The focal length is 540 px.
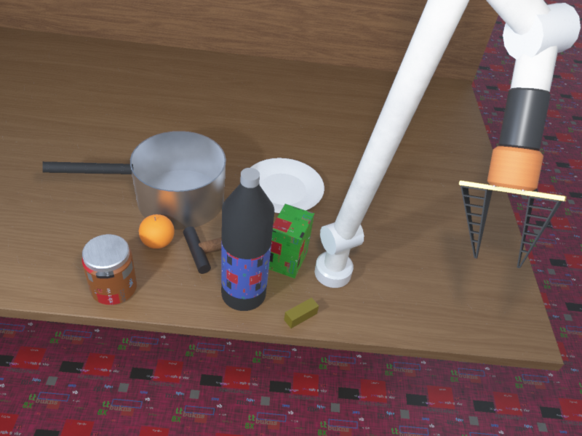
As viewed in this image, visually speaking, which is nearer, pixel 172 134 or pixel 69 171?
pixel 69 171

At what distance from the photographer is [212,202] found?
3.816 feet

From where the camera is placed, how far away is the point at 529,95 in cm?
64.0

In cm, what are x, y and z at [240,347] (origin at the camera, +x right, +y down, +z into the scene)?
(-16.1, 41.4, 173.6)

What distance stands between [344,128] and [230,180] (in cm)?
38.2

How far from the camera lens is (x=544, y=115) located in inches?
25.50

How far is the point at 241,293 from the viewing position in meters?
1.002

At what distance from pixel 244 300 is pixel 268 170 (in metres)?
0.408

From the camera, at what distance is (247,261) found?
93.8 cm

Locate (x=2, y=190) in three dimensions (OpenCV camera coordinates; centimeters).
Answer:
(-63.8, -6.0, 120.4)

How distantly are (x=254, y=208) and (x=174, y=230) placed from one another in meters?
0.316

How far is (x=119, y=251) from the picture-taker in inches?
38.25

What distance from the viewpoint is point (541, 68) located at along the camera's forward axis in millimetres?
637

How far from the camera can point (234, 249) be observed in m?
0.921

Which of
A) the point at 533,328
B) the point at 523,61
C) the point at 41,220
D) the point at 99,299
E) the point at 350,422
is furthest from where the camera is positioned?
the point at 350,422

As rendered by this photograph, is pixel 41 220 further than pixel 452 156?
No

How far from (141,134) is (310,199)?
475 millimetres
